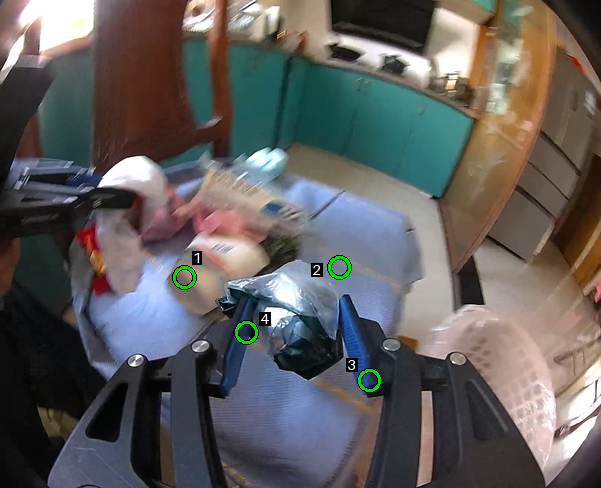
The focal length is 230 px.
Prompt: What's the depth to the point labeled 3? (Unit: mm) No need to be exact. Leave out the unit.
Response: 62

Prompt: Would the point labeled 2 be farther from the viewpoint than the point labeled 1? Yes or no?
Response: yes

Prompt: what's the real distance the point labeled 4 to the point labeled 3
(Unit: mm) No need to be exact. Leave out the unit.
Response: 60

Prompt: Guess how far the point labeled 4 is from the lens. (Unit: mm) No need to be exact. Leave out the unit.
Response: 99

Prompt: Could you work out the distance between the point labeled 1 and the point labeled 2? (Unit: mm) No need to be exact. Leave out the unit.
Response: 176

